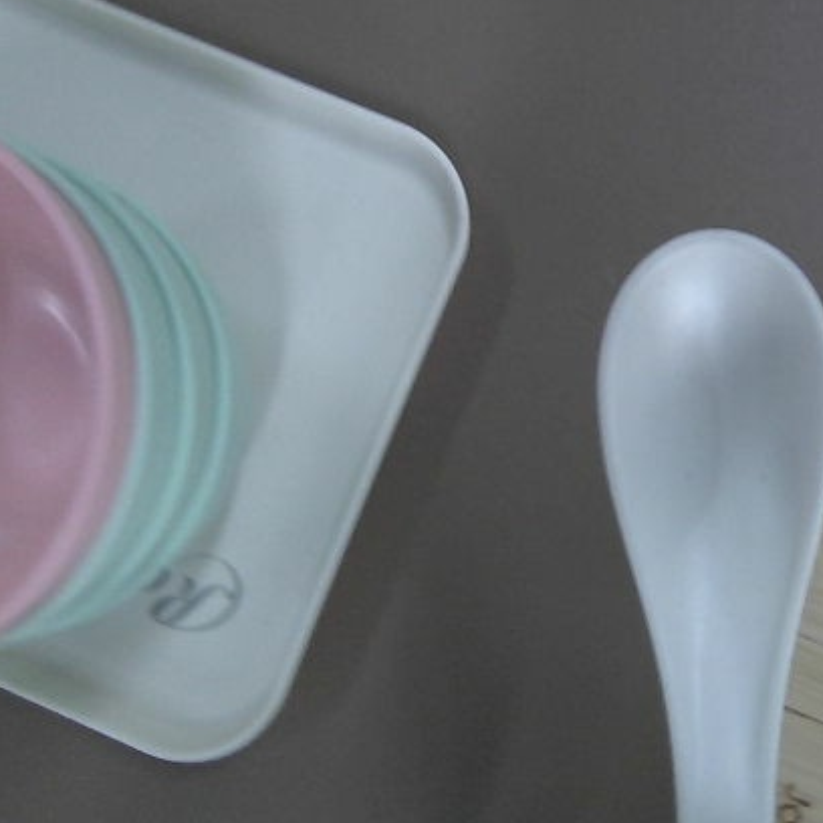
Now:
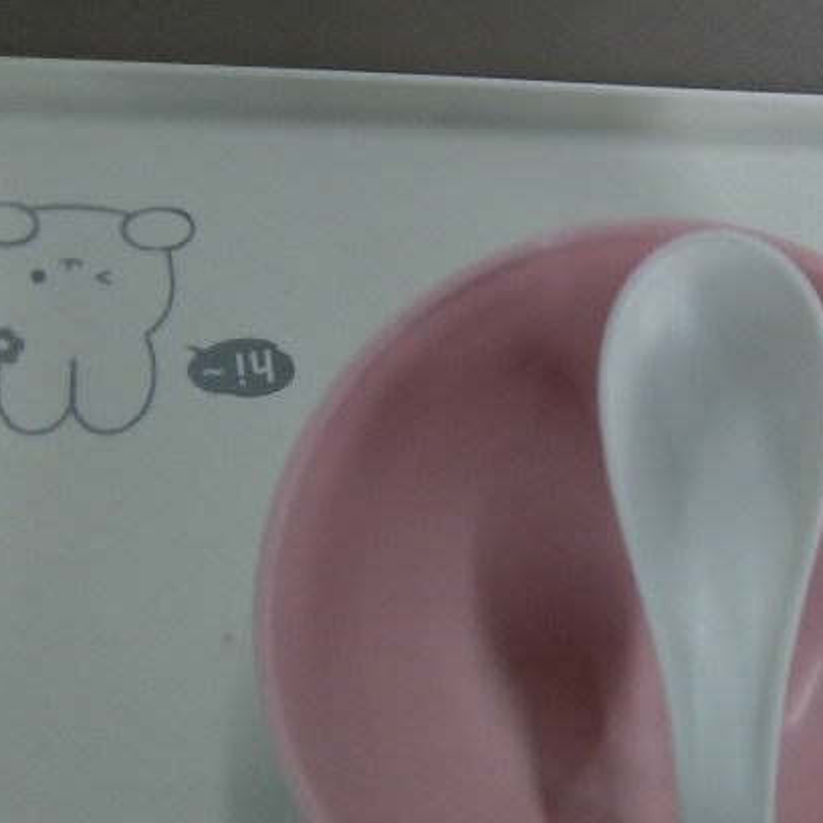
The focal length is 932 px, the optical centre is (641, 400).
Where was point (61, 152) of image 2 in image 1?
out of view
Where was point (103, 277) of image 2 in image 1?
out of view
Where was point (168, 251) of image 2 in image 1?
out of view
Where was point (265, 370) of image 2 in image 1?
out of view
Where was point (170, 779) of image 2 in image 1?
out of view
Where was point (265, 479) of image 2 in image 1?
out of view
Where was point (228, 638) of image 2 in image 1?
out of view
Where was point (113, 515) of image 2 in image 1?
out of view
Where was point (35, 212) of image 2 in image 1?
out of view
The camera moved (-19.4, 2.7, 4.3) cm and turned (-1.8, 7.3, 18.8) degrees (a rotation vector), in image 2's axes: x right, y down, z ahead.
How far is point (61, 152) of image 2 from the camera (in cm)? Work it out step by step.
Same point in image 1: out of view, so can't triangulate
Depth by eye ≈ 25.4 cm
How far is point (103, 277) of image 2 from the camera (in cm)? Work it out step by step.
Same point in image 1: out of view, so can't triangulate
Depth by eye ≈ 25.4 cm
